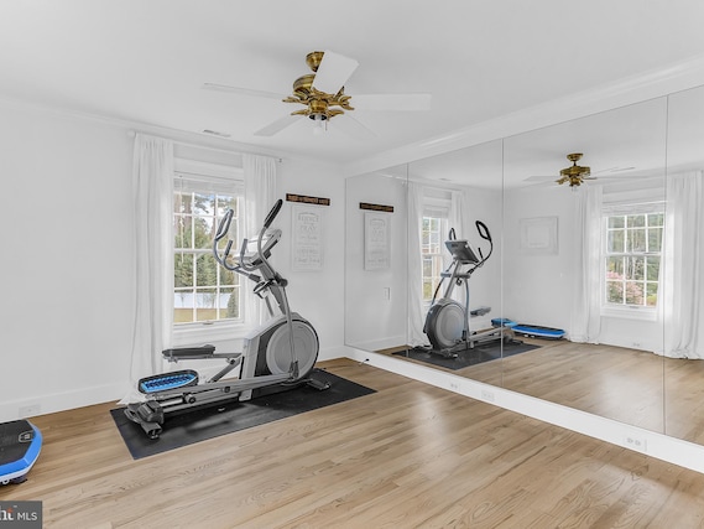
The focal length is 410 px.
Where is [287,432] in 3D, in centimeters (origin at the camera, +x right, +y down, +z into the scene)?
(-50, 131, 317)

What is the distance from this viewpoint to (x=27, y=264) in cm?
342

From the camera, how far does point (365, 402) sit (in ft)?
12.6

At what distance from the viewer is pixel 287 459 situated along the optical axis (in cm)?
276

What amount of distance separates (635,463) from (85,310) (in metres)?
4.48

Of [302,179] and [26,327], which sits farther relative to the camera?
[302,179]

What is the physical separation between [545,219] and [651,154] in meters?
0.86

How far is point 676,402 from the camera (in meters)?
2.70

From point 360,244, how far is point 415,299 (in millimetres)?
1095

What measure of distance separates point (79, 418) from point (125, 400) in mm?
372

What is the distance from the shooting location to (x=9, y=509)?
214 centimetres

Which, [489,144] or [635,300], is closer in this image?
[635,300]

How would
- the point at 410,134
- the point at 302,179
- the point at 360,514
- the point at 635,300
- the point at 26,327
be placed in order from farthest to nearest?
the point at 302,179 → the point at 410,134 → the point at 26,327 → the point at 635,300 → the point at 360,514

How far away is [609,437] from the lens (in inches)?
116

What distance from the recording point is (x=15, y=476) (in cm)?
241

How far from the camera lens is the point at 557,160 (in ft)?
10.9

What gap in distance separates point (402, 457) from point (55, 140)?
3849 mm

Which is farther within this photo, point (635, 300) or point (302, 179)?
point (302, 179)

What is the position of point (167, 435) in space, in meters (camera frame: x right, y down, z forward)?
(-1.41, 1.30, 3.11)

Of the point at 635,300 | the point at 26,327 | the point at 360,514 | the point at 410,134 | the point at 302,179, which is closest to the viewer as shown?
the point at 360,514

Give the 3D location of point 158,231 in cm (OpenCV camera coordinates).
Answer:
(-188, -33, 397)

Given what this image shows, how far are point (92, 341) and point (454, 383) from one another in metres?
3.47

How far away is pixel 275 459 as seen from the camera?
2.76 m
